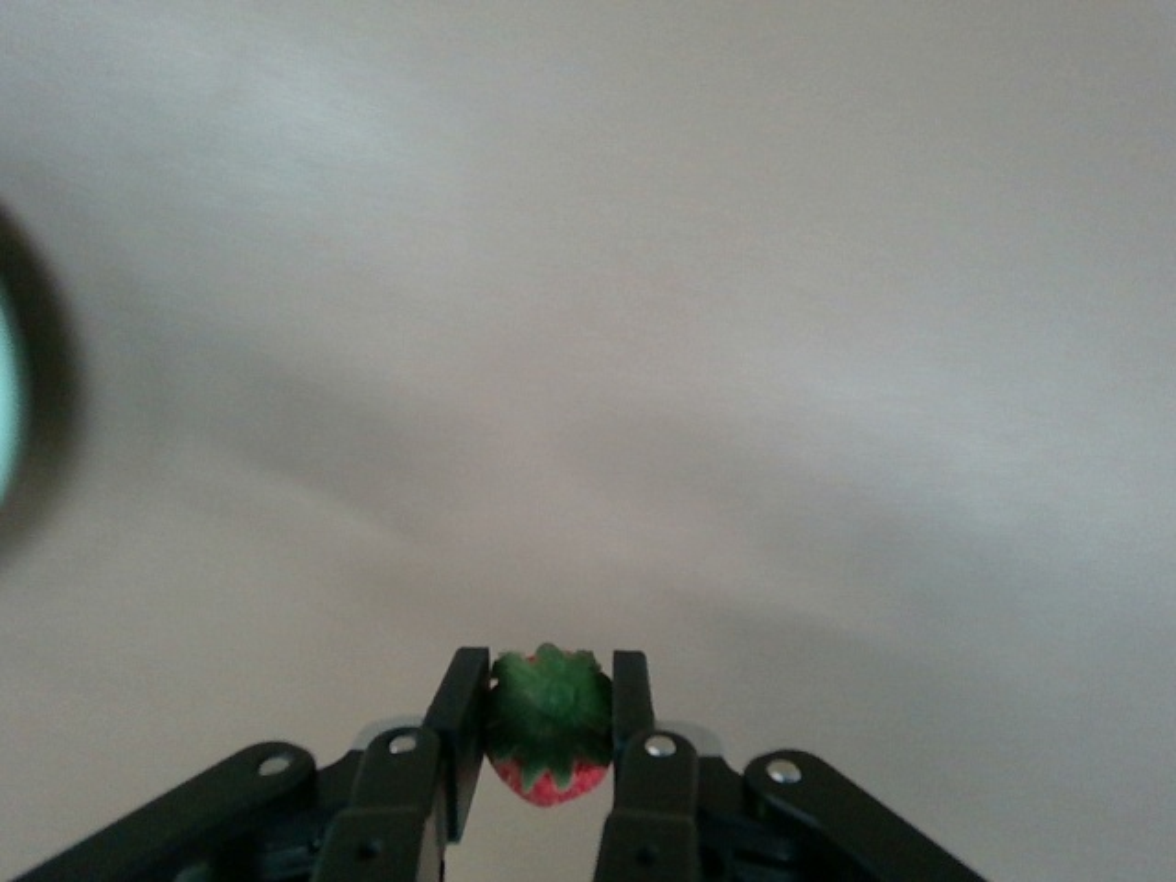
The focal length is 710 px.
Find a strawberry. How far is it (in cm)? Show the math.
Position in the image: (548, 708)
Edges: (548, 644), (548, 805)
Apparent span = 805 - 644 = 161 px
Real span ≈ 3.3 cm
Depth = focal length × real span / apparent span = 710 × 3.3 / 161 = 14.6 cm
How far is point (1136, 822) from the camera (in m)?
0.328
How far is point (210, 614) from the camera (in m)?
0.300
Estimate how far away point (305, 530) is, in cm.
29.4
